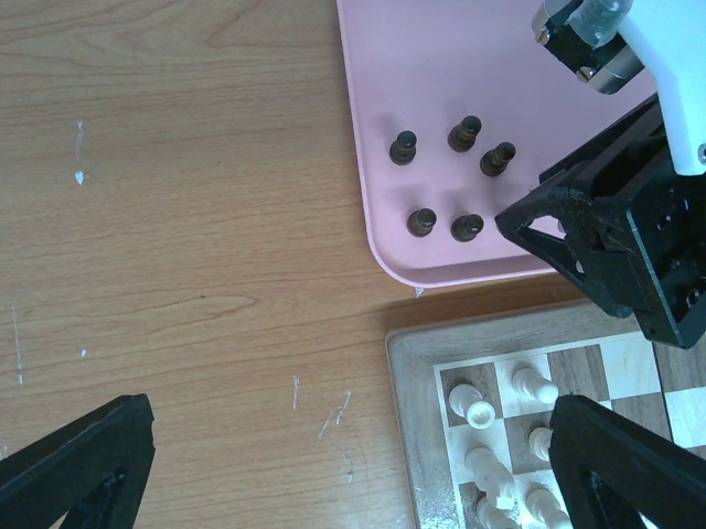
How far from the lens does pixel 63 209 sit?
0.263 m

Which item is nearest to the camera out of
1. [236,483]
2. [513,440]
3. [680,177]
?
[680,177]

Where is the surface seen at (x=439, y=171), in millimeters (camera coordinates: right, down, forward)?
(55, -58, 262)

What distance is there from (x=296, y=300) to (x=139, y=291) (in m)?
0.095

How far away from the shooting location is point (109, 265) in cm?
26.1

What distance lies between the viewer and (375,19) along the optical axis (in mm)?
268

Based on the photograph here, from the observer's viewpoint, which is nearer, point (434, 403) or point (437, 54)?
point (434, 403)

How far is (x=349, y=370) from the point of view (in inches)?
10.11

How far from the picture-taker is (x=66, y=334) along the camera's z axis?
258 mm

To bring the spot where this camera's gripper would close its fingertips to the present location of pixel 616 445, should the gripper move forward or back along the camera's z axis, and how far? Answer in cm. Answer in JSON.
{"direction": "back", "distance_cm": 2.4}

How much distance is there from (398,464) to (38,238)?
0.257m

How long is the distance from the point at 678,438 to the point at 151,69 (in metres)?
0.373

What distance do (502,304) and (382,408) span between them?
0.095 meters

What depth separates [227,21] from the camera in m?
0.270

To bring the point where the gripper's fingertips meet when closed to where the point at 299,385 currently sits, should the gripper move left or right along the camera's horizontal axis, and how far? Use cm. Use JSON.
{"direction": "left", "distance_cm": 3.0}

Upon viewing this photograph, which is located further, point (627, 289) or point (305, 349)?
point (305, 349)

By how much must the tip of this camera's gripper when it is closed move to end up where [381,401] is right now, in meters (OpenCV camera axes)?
(0.018, 0.046, 0.160)

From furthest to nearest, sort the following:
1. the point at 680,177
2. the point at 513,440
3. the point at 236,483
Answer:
the point at 236,483
the point at 513,440
the point at 680,177

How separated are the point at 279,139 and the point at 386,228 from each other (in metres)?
0.086

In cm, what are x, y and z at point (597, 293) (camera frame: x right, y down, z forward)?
(10.5, 1.1, 18.2)

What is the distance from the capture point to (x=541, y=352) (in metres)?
0.233

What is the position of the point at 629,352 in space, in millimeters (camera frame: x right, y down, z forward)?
(153, 47, 233)

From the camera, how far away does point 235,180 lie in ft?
0.866

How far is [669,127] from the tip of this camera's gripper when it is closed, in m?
0.123

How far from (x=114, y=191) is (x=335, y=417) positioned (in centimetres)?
19.3

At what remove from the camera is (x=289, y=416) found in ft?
0.836
